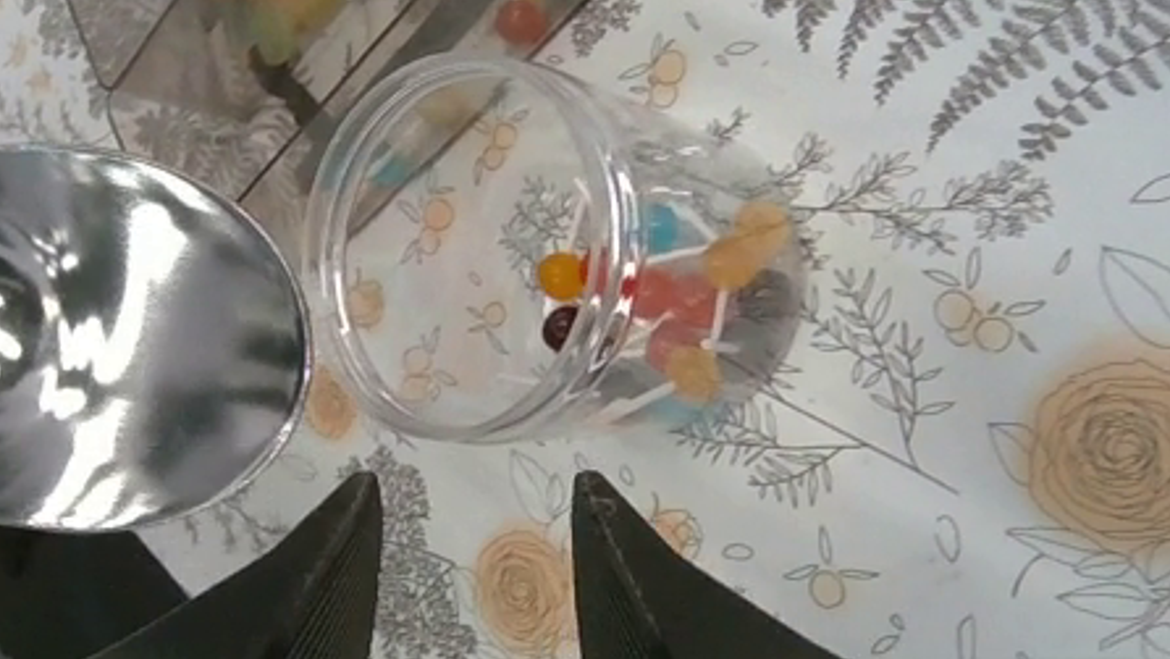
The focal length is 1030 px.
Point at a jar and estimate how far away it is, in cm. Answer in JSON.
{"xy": [539, 258], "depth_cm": 32.3}
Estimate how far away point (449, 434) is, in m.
0.22
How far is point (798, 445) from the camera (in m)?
0.27
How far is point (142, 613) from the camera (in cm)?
45.5
